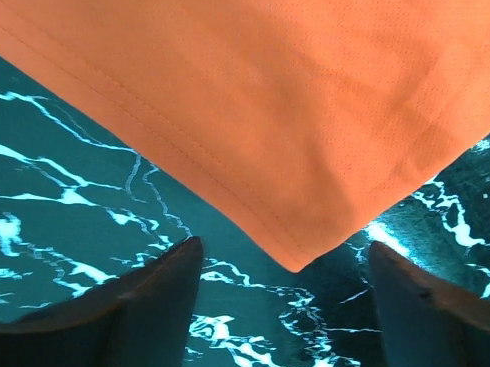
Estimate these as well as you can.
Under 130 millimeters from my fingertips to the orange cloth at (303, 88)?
yes
